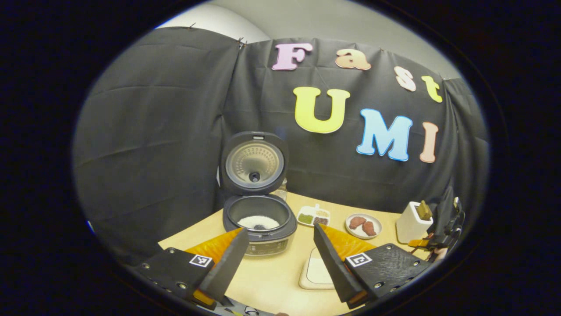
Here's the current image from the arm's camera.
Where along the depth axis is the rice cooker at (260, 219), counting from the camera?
Around 20.6 in.
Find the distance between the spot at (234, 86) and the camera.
Around 35.0 in.
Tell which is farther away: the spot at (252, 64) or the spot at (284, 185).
The spot at (252, 64).
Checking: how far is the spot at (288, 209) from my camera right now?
Around 18.1 in.
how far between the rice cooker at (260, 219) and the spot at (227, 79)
Around 44.2 in.
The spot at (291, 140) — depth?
Around 34.3 in.
